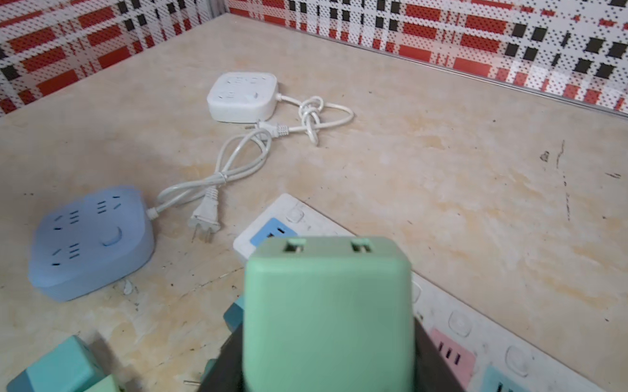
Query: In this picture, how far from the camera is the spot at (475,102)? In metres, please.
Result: Approximately 0.499 metres
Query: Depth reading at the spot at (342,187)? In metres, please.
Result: Approximately 0.391 metres
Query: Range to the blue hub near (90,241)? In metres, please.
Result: Approximately 0.313 metres
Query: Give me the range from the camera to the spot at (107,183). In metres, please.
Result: Approximately 0.405 metres
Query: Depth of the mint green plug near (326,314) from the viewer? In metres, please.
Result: Approximately 0.078 metres
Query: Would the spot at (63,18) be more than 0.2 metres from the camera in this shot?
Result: Yes
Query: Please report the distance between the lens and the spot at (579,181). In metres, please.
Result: Approximately 0.388 metres
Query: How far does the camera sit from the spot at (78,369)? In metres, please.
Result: Approximately 0.249 metres
